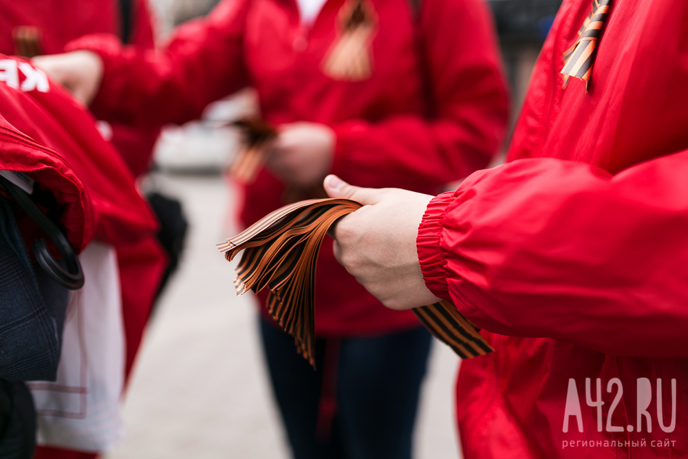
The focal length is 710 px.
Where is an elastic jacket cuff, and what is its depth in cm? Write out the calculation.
Position in the image: (433, 245)
Edges: (433, 293), (437, 195)
Size in pixels = sqrt((437 - 433)**2 + (293 - 195)**2) = 98 px
Real size ~ 8.0 cm
Depth = focal length * real size / size in pixels = 710 * 8.0 / 98 = 58.0 cm
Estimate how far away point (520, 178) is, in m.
0.544
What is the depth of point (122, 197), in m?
0.752
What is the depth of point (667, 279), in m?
0.496
